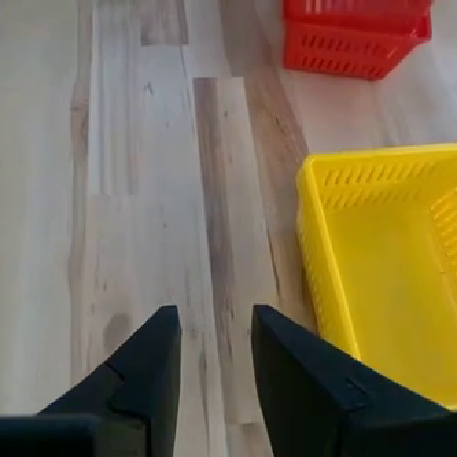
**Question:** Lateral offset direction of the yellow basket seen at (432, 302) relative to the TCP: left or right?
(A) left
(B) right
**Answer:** B

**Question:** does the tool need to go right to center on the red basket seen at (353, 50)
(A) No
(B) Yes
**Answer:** B

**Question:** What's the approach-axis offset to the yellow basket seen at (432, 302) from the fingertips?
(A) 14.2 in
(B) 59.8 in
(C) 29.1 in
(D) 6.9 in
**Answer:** D

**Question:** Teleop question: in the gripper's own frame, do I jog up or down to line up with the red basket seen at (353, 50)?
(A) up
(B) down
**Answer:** A

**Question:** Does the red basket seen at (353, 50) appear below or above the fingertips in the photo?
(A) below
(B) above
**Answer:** B

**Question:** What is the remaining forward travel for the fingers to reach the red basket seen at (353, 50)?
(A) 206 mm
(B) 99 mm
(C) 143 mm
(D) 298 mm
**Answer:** D

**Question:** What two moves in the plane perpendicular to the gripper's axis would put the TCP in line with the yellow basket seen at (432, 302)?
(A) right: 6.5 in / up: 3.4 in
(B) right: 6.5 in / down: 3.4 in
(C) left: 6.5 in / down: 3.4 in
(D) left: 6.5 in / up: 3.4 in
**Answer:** B

